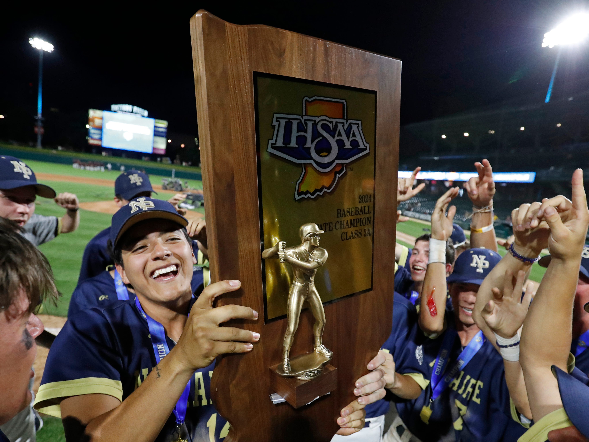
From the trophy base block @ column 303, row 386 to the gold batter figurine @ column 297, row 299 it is 5.2 inches.
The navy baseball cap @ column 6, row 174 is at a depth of 51.7 inches.
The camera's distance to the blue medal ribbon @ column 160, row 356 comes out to 31.3 inches.
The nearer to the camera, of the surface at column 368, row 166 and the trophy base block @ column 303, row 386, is the trophy base block @ column 303, row 386.
